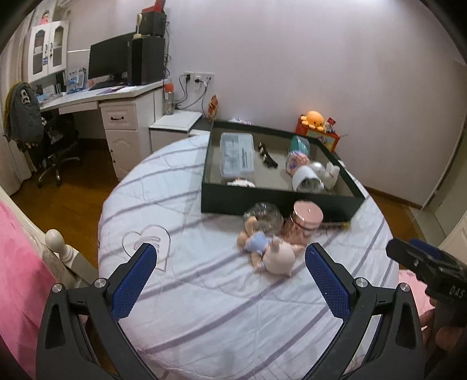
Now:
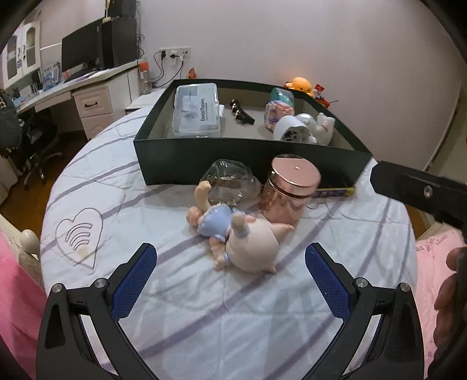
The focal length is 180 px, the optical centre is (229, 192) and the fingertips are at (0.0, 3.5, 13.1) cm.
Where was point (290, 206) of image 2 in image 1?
[302, 235]
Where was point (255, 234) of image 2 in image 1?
[282, 250]
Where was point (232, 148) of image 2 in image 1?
[268, 194]
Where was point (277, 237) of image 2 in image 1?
[295, 253]
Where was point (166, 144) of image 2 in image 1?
[225, 189]
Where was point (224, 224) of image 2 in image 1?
[262, 244]
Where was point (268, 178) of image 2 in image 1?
[290, 216]
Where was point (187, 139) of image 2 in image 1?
[240, 187]
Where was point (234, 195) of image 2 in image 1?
[266, 225]
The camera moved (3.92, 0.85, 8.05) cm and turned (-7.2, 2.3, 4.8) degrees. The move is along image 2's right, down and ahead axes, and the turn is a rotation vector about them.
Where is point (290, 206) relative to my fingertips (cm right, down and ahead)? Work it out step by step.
Same point in image 1: (302, 235)
Lens distortion: small
With the camera's turn undone = (302, 235) rotated by (7.2, -2.3, -4.8) degrees = (295, 206)
Disparity in x = 295 - 290 = 5 px, too small to triangulate
Depth by eye ≈ 14.5 cm
Right of the camera ≈ 5.2 cm
Down from the camera ≈ 1.2 cm
Offset = (right, down, depth) - fingertips = (5.2, 1.2, 14.5) - (0.0, 3.5, 13.1) = (5.2, -2.3, 1.4) cm
Between the fingers? no
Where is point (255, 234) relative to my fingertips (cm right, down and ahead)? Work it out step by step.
Same point in image 1: (282, 250)
Lens distortion: too large to triangulate
Depth by eye ≈ 11.6 cm
Right of the camera = (x - centre x) × depth / focal length = (255 - 229) × 11.6 / 180 = 1.7 cm
Down from the camera = (y - centre y) × depth / focal length = (234 - 192) × 11.6 / 180 = 2.7 cm
Offset = (right, down, depth) - fingertips = (1.7, 2.7, 11.6) - (0.0, 3.5, 13.1) = (1.7, -0.8, -1.5) cm
Between the fingers? maybe
